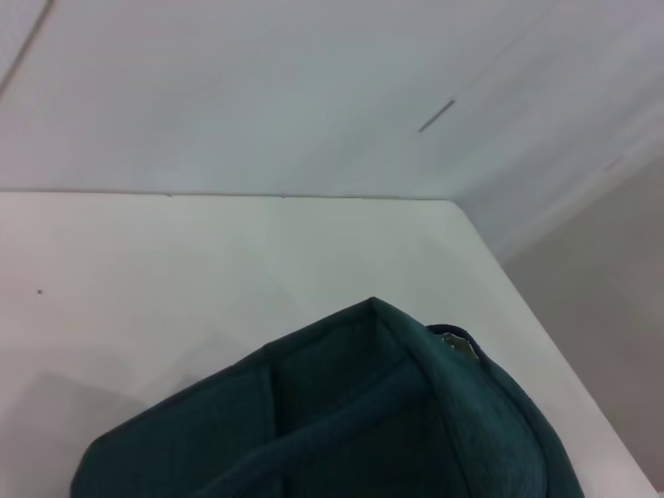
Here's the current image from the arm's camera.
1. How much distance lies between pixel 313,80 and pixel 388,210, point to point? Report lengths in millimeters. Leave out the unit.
292
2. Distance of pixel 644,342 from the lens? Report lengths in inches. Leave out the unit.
52.2
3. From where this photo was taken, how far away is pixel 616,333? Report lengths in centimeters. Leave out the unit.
134.4
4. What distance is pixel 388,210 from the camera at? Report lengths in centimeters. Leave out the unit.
68.7
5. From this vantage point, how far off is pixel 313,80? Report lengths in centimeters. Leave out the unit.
41.4
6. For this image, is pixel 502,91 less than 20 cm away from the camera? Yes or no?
no
